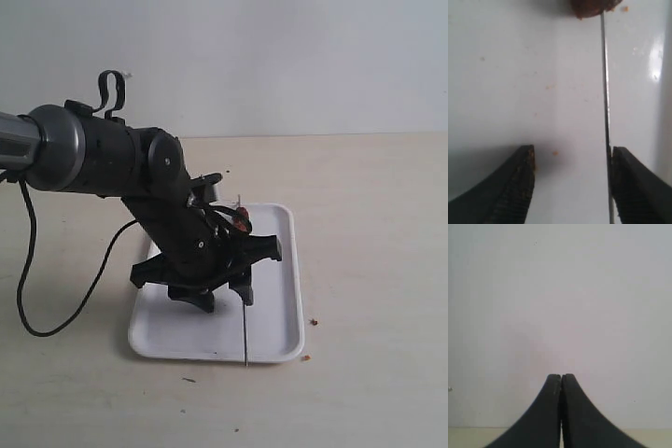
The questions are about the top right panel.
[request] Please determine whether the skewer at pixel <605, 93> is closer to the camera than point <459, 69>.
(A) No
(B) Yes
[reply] A
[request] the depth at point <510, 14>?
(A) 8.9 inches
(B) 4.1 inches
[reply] B
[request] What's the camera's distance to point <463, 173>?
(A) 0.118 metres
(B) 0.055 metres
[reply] A
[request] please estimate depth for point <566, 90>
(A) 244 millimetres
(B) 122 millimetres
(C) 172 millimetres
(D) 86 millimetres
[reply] B
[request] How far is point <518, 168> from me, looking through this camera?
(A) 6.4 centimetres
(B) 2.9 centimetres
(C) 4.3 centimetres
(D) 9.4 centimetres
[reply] D
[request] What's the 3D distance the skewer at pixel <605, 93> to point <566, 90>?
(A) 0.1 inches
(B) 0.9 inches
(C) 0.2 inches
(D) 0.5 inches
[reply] B
